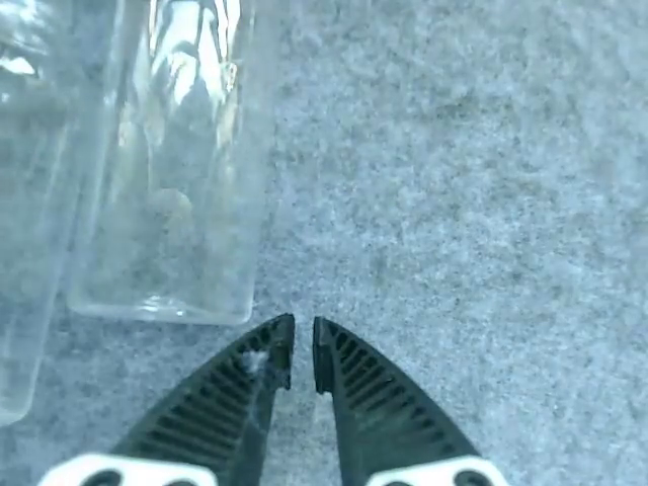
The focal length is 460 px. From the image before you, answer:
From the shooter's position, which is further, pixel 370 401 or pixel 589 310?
pixel 589 310

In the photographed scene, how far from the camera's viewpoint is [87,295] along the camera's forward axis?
0.129 metres

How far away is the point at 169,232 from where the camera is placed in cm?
13.3

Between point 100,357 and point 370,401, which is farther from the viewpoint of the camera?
point 100,357

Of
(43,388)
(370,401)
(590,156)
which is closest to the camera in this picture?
(370,401)

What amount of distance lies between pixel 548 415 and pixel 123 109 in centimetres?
15.6

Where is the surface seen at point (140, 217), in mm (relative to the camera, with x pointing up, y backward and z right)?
(8, -133, -57)

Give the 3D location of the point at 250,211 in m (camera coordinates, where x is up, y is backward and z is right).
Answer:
(0.010, -0.136, -0.025)

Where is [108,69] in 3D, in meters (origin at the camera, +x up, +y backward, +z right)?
(0.052, -0.137, -0.068)

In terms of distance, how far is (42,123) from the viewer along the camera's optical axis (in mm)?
134

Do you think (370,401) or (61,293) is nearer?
(370,401)

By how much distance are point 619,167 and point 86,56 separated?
0.169 m

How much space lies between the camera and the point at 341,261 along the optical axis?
0.136 m

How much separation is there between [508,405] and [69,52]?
0.168m

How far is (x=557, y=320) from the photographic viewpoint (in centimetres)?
14.0

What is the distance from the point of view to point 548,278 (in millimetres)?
141

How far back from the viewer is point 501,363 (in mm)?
137

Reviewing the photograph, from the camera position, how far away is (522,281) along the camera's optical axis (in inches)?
5.53

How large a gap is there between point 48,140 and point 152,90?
0.108ft

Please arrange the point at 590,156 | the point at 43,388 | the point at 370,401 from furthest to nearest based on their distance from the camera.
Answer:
the point at 590,156
the point at 43,388
the point at 370,401

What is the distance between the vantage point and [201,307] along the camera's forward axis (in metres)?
0.131

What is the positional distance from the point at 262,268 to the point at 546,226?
89mm

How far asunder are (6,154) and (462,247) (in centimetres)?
13.7
